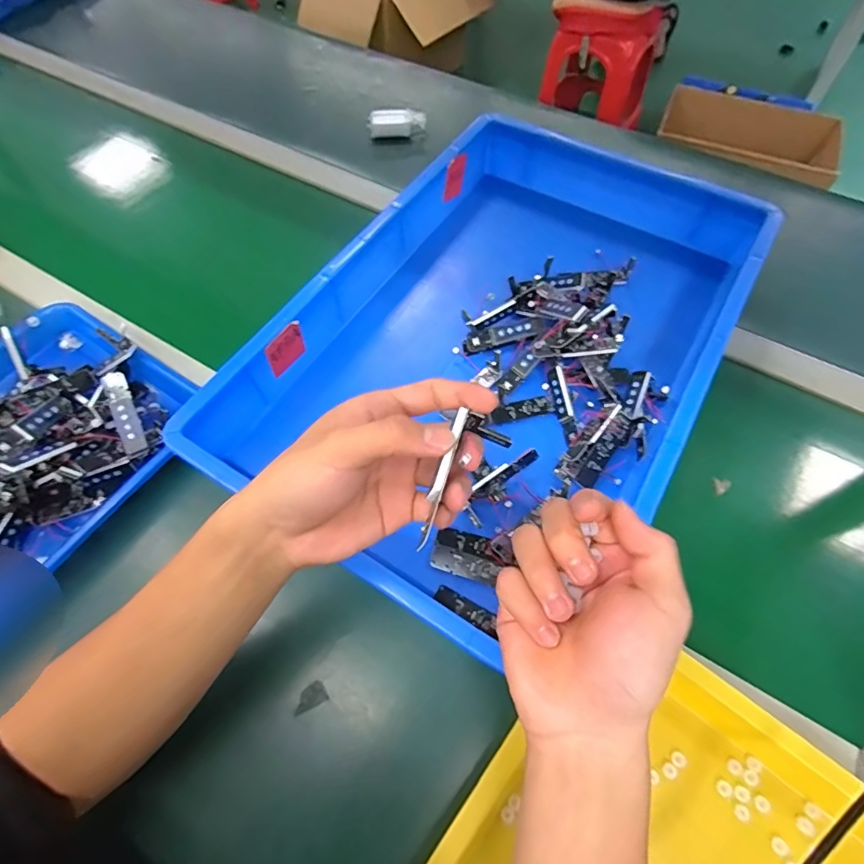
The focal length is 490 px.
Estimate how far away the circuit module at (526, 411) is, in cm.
47.7
